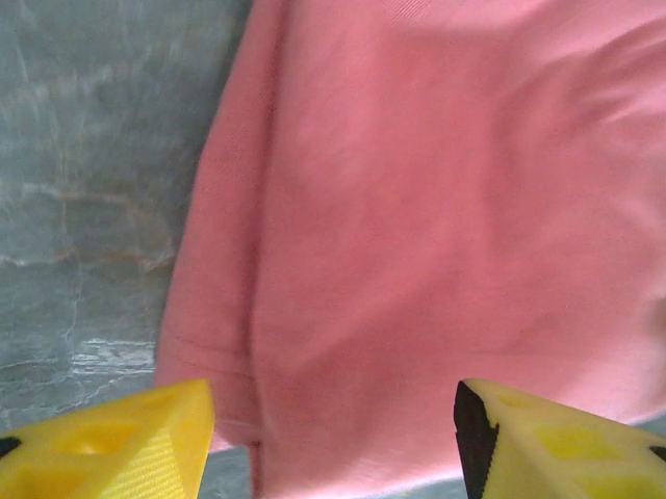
Measured at the fingertips, my distance to the pink cloth at (x=437, y=209) is 7.6cm.
